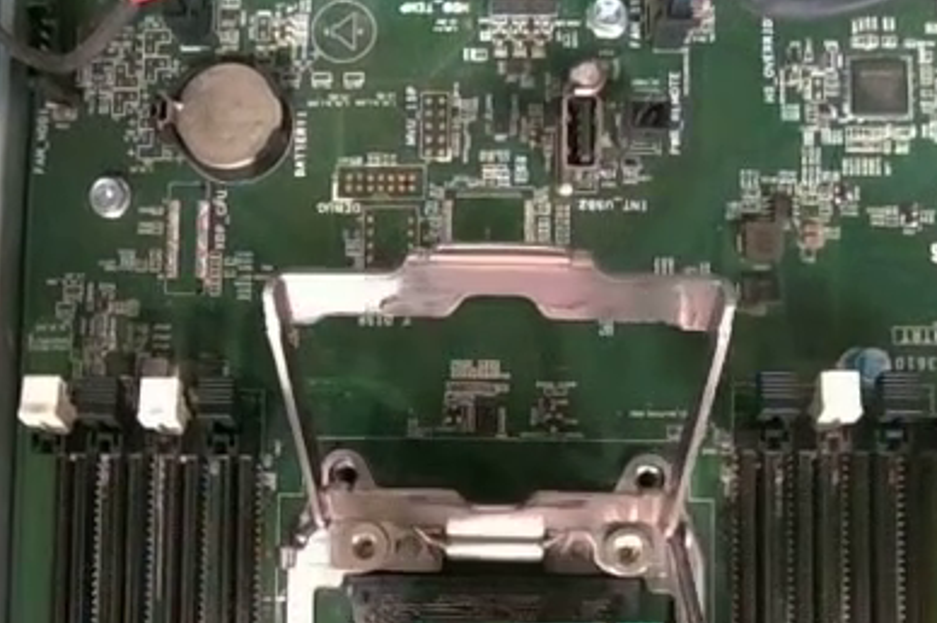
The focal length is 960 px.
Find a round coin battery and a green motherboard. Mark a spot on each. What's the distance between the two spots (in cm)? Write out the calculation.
Round coin battery: at (233, 117), depth ≈ 17.8 cm
Green motherboard: at (868, 274), depth ≈ 17.8 cm
Offset across the image ≈ 12.2 cm
Depth offset = 17.8 − 17.8 = 0.0 cm
Total distance = √(offset across the image² + depth offset²) = √(12.2² + 0.0²) = 12.2 cm
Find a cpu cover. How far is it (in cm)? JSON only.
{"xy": [491, 288], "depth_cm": 17.9}
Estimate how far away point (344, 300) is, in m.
0.178
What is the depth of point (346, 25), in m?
0.184
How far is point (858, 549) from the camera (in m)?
0.171
